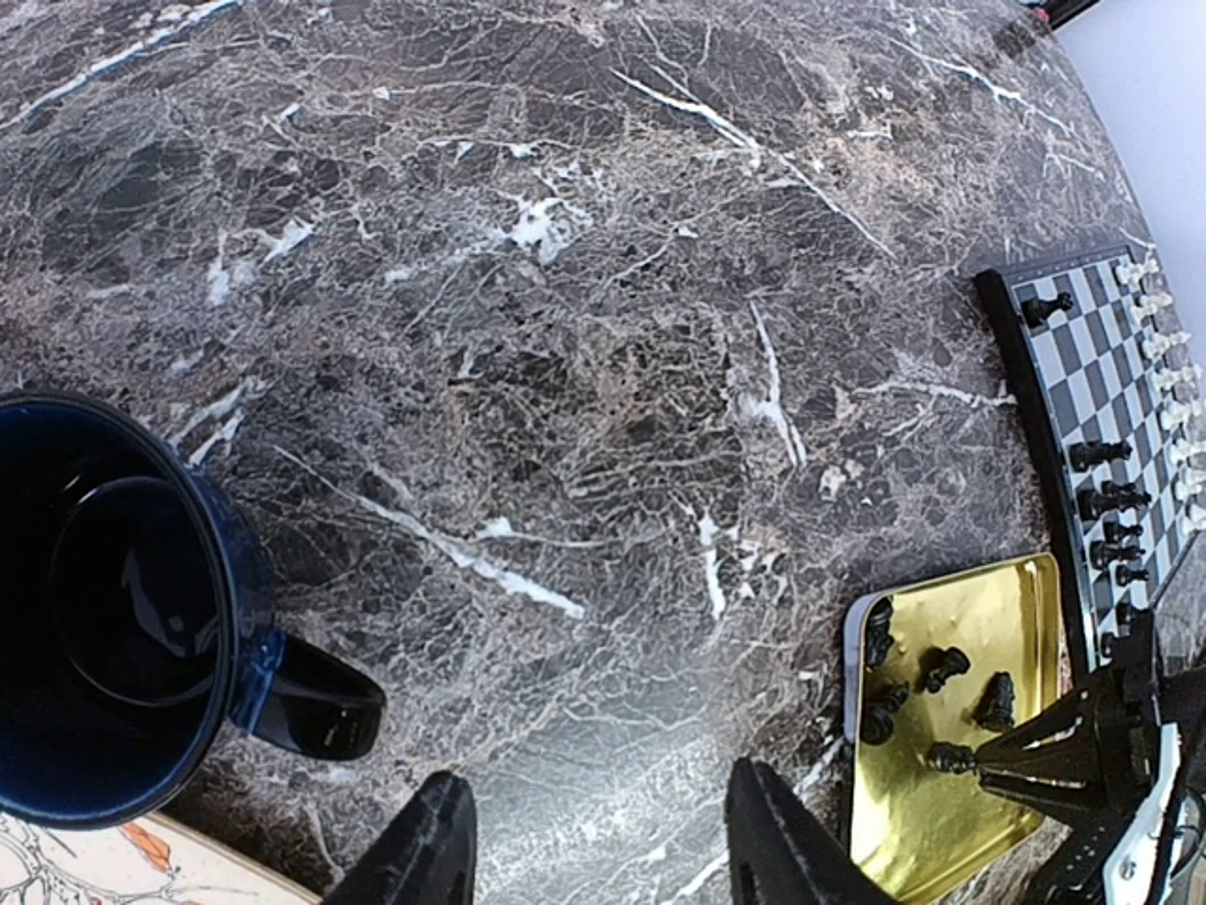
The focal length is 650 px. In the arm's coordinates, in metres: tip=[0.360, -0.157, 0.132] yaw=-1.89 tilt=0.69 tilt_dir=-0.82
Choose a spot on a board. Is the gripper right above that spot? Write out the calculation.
Board: pixel (1078, 372)
Going straight down, the gripper lands at: (465, 681)
Offset right in the image ≈ 0.375 m
Offset up in the image ≈ 0.145 m
Image right, in the arm's axes = (cos(yaw), sin(yaw)) = (cos(-1.89), sin(-1.89)) = (-0.314, -0.949)
Image up, in the arm's axes = (-sin(yaw), cos(yaw)) = (0.949, -0.314)
Move = offset right × image right + offset up × image up = 0.375 × (-0.314, -0.949) + 0.145 × (0.949, -0.314) = (0.020, -0.401) m
New position = tip + move = (0.360, -0.157) + (0.020, -0.401) = (0.380, -0.558) m
Distance to move = √(0.020² + (-0.401)²) = 0.401 m
Lined up (within 0.02 m)? 0.401 ≥ 0.02, so no
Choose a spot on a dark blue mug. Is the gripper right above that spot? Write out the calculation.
Dark blue mug: pixel (140, 640)
Going straight down, the gripper lands at: (465, 681)
Offset right in the image ≈ -0.108 m
Offset up in the image ≈ 0.011 m
Image right, in the arm's axes = (cos(yaw), sin(yaw)) = (cos(-1.89), sin(-1.89)) = (-0.314, -0.949)
Image up, in the arm's axes = (-sin(yaw), cos(yaw)) = (0.949, -0.314)
Move = offset right × image right + offset up × image up = -0.108 × (-0.314, -0.949) + 0.011 × (0.949, -0.314) = (0.044, 0.099) m
New position = tip + move = (0.360, -0.157) + (0.044, 0.099) = (0.404, -0.058) m
Distance to move = √(0.044² + 0.099²) = 0.108 m
Lined up (within 0.02 m)? 0.108 ≥ 0.02, so no
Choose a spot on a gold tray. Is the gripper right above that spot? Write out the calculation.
Gold tray: pixel (928, 828)
Going straight down, the gripper lands at: (465, 681)
Offset right in the image ≈ 0.227 m
Offset up in the image ≈ -0.106 m
Image right, in the arm's axes = (cos(yaw), sin(yaw)) = (cos(-1.89), sin(-1.89)) = (-0.314, -0.949)
Image up, in the arm's axes = (-sin(yaw), cos(yaw)) = (0.949, -0.314)
Move = offset right × image right + offset up × image up = 0.227 × (-0.314, -0.949) + (-0.106) × (0.949, -0.314) = (-0.172, -0.182) m
New position = tip + move = (0.360, -0.157) + (-0.172, -0.182) = (0.188, -0.339) m
Distance to move = √((-0.172)² + (-0.182)²) = 0.250 m
Lined up (within 0.02 m)? 0.250 ≥ 0.02, so no
